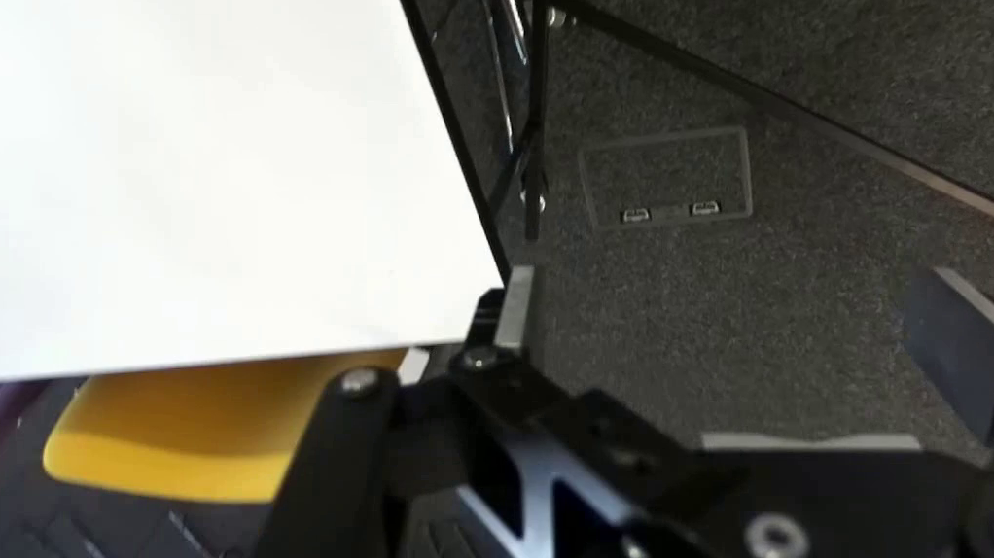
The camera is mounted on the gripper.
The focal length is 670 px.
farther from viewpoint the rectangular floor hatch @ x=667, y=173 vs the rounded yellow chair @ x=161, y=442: The rectangular floor hatch.
